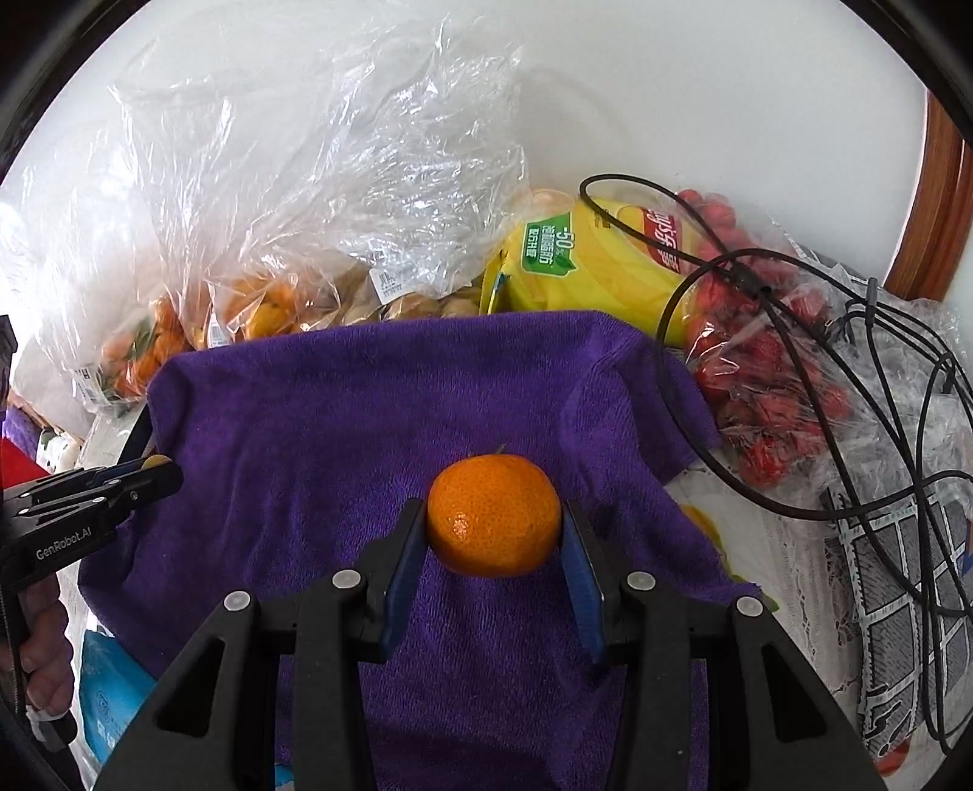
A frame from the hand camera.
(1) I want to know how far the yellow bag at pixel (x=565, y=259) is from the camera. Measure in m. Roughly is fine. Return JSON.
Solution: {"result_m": 0.18}
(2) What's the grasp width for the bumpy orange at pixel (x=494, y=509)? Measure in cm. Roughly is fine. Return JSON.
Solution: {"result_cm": 4}
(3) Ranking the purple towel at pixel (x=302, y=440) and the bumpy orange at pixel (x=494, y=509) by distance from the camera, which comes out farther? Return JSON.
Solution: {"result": "purple towel"}
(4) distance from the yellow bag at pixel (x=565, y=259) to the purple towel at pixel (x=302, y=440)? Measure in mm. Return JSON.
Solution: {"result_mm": 174}
